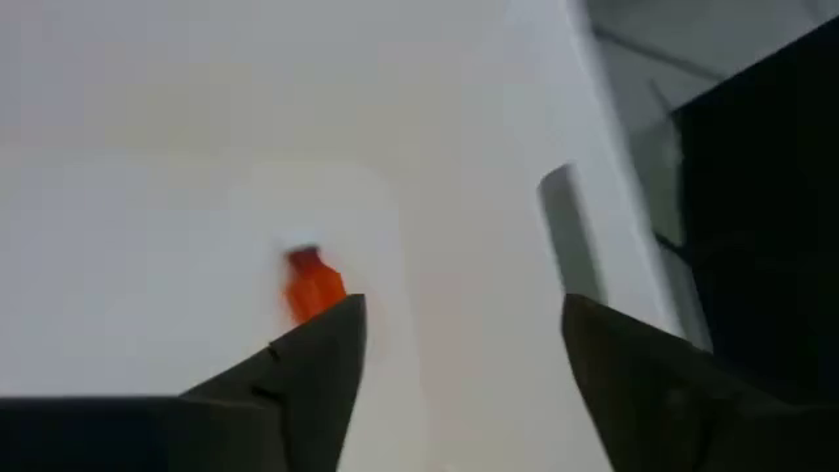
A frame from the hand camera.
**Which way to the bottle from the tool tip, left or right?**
left

